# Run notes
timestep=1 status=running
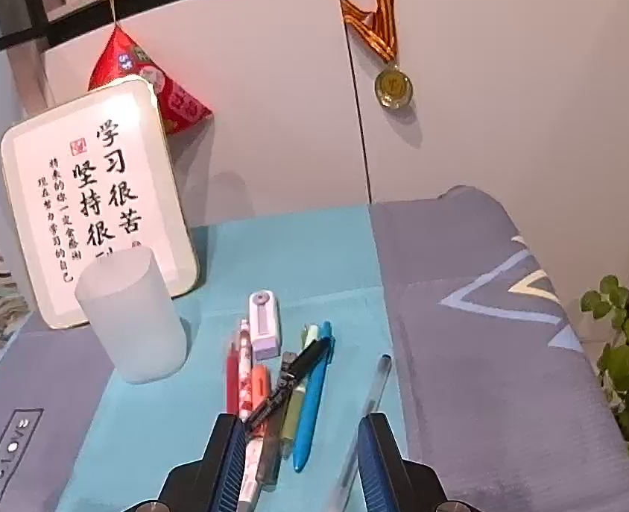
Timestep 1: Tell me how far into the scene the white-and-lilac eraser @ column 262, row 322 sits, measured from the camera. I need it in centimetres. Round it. 39 centimetres
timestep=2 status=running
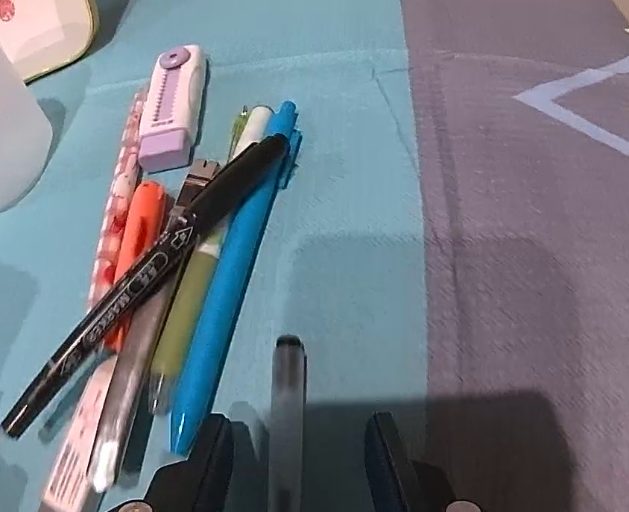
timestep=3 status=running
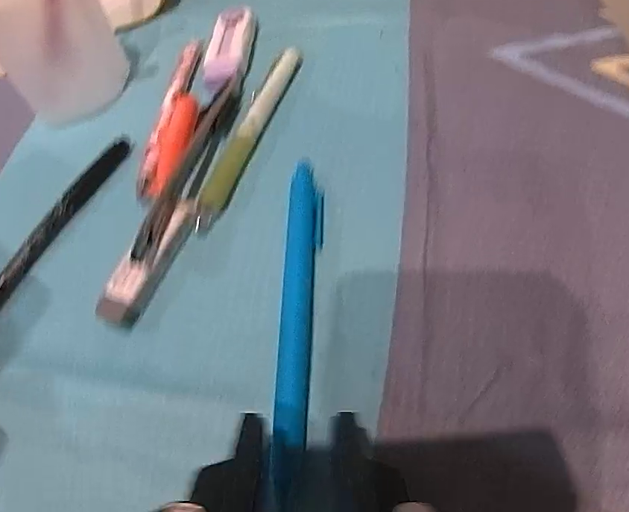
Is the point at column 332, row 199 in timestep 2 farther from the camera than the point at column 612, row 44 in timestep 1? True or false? false
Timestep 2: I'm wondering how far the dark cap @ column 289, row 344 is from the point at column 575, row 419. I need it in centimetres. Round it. 9 centimetres
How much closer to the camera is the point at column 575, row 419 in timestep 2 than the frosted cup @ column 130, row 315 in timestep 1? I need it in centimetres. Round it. 22 centimetres
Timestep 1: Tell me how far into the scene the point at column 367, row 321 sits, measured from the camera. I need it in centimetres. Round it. 39 centimetres
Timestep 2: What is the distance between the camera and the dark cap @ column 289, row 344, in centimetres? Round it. 14 centimetres
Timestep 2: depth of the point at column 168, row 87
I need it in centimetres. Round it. 20 centimetres
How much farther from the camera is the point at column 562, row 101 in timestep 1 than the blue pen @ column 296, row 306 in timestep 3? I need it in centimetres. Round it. 48 centimetres
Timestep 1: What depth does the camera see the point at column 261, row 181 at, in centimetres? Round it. 77 centimetres
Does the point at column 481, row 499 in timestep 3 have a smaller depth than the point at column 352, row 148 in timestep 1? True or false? true
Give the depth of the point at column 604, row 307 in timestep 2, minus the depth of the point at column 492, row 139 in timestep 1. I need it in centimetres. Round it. -56 centimetres
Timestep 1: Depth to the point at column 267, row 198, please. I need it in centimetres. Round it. 79 centimetres
